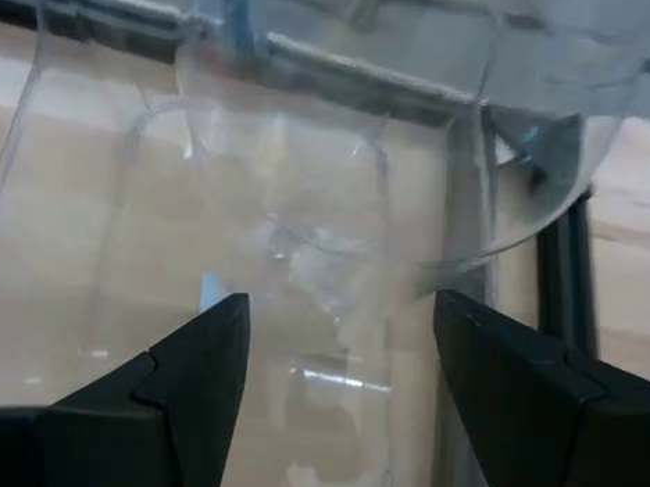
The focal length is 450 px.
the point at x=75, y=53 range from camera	25.2 centimetres.
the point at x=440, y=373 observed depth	22.9 centimetres.
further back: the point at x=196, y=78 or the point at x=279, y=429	The point at x=196, y=78.
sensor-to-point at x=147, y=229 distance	22.5 centimetres.
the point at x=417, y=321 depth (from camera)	23.6 centimetres.
